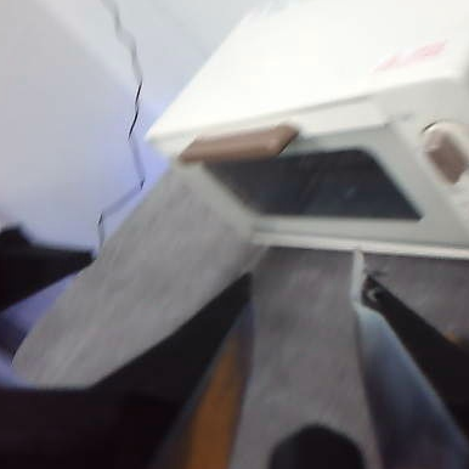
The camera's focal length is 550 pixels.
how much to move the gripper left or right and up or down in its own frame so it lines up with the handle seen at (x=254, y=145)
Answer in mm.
left 38 millimetres, then down 47 millimetres
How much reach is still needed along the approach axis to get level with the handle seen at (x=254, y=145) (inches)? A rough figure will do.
around 10 inches
